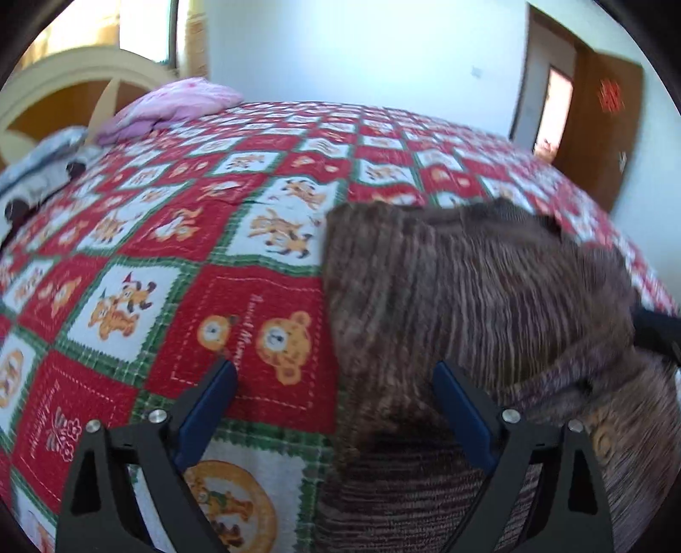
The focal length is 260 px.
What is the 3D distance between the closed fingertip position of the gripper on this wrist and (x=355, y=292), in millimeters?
37

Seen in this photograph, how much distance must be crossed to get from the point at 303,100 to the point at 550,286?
2.09 metres

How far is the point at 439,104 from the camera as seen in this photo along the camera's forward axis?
60.52 inches

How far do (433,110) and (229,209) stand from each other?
83.02 inches

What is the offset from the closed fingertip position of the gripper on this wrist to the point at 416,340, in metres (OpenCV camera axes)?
(0.041, -0.010, -0.009)

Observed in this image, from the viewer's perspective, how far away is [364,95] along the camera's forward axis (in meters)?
1.56

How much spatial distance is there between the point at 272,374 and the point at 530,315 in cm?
15.0

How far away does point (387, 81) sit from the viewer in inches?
57.62

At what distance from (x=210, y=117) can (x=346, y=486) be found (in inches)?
39.94

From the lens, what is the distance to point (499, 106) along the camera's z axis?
4.658ft

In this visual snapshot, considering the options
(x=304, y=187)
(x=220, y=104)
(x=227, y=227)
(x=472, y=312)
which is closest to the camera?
(x=472, y=312)

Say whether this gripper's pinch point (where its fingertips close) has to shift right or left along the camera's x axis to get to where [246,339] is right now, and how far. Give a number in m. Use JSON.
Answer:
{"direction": "left", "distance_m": 0.043}

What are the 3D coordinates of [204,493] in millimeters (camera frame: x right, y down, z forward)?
(-50, 79, 69)

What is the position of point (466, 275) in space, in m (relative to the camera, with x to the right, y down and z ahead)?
(0.085, -0.010, 0.151)

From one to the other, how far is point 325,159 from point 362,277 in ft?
0.83

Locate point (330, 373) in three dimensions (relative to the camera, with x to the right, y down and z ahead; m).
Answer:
(-0.001, 0.039, 0.117)

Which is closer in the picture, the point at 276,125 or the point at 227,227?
the point at 227,227

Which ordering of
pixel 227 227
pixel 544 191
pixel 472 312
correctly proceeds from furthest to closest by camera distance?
pixel 544 191 > pixel 227 227 > pixel 472 312

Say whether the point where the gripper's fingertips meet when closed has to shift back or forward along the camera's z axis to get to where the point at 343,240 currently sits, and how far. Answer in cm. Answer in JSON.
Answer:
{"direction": "forward", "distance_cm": 3.8}

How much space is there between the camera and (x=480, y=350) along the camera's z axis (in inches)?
4.66

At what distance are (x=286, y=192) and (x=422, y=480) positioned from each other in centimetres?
25.2

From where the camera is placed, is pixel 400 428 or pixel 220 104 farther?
pixel 220 104

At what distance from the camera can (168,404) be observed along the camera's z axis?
0.09m

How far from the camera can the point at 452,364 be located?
0.322 feet

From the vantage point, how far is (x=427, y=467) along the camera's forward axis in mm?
82

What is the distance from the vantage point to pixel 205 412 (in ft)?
0.24

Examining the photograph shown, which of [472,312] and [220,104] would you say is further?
[220,104]
